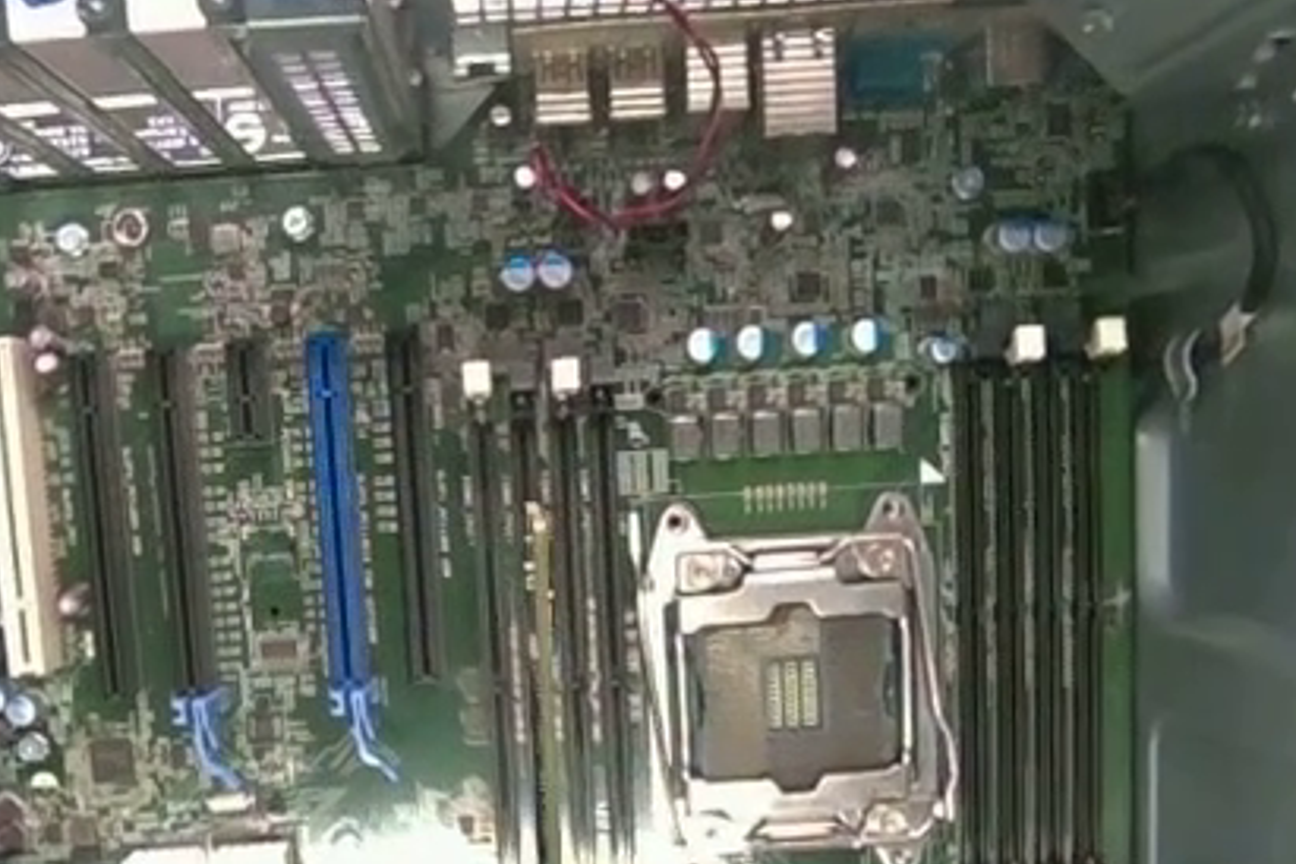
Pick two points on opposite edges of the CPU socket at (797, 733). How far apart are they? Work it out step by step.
Actual size ≈ 8.3 cm
Edge pixels: (789, 538), (803, 847)
Size in pixels = sqrt((803 - 789)^2 + (847 - 538)^2) = 309 px
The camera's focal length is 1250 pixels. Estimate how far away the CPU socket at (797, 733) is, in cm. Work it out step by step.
Depth = focal length * actual size / size in pixels = 1250 * 8.3 / 309 = 33.6 cm
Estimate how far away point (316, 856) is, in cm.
33.8
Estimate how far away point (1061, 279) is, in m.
0.32
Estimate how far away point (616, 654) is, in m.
0.33
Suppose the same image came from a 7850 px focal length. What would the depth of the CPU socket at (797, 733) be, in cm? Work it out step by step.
Depth = focal length * actual size / size in pixels = 7850 * 8.3 / 309 = 210.9 cm
